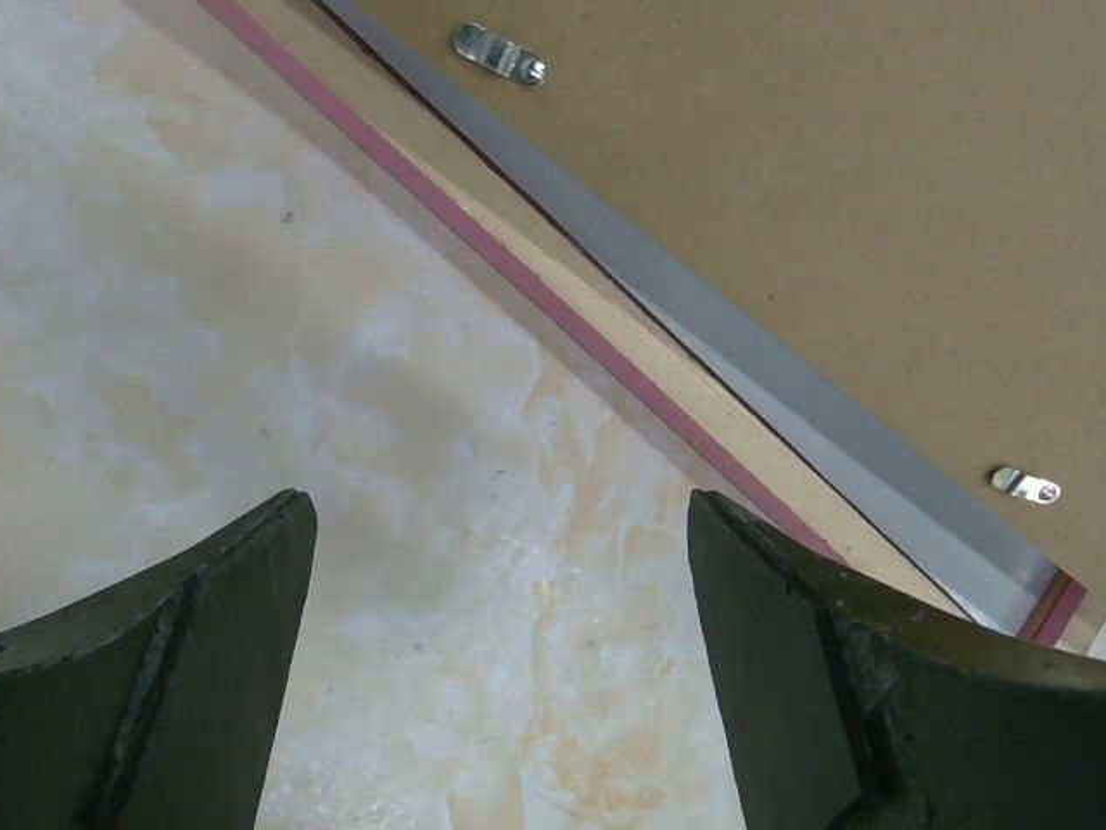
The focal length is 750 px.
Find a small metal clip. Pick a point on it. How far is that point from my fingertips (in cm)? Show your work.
Where the fingertips would meet: pixel (499, 512), depth ≈ 14.9 cm
Small metal clip: pixel (1029, 488), depth ≈ 23.4 cm
Ahead = object depth − fingertip depth = 23.4 − 14.9 = 8.5 cm
Right of the fingertips ≈ 16.7 cm
Down from the fingertips ≈ 0.4 cm
Distance = √(ahead² + right² + down²) = √(8.5² + 16.7² + 0.4²) = 18.7 cm
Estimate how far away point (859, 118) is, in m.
0.190
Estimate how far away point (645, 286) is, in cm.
24.0
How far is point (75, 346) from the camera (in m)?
0.206
